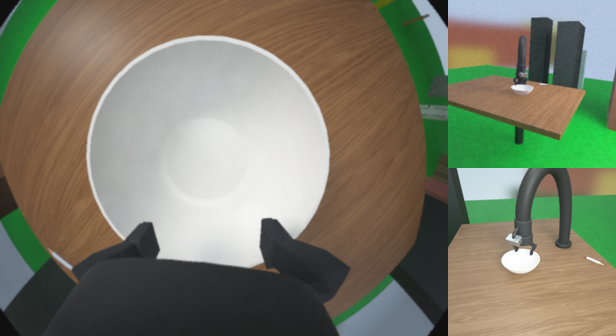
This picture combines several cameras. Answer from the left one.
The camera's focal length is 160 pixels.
line length the bowl located at [207, 148] to the pencil located at [64, 261] (cm): 33.1
line length point [317, 51] to point [221, 242] (cm): 19.6
line length point [201, 248] to point [194, 221] (cm): 2.4
line length point [215, 134] to point [318, 74] (cm): 11.2
depth to the bowl located at [207, 148] (cm): 12.7
estimated depth of the pencil located at [64, 261] (cm): 15.8
